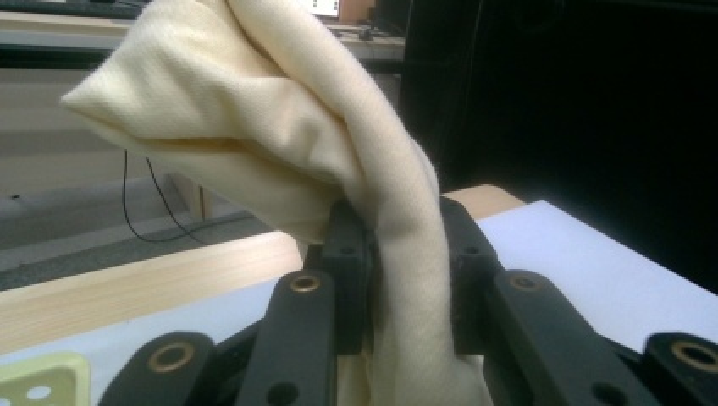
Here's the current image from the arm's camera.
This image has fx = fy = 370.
camera to the cloth seen at column 280, row 127 distance pls
Report lengths in centimeters. A rough figure will do.
=> 9cm
depth from camera for the spot at pixel column 17, row 215
Report lengths in centimeters. A rough figure will do.
=> 135cm
Of the spot at pixel column 56, row 21 and the spot at pixel column 16, row 220, which lies nearer to the camera?
=> The spot at pixel column 56, row 21
What distance separates the spot at pixel column 488, row 159 from the camera? Report lengths in centimeters. A rough figure will do.
=> 144cm
Please compute the straight-line distance between the spot at pixel column 17, row 215 and the cloth seen at column 280, row 127. Report lengths in centimeters. A rough figure will do.
=> 178cm
How far is the spot at pixel column 559, row 171 from where the picture was taken? Report lengths in centimeters. A rough figure will do.
=> 119cm
Relative to the camera, is the spot at pixel column 309, row 190 farther off than the spot at pixel column 596, row 92?
=> No
Compute the norm of the vector from the spot at pixel column 559, row 171 to the spot at pixel column 56, row 21. Report lengths in centimeters. A rough figure will do.
=> 152cm
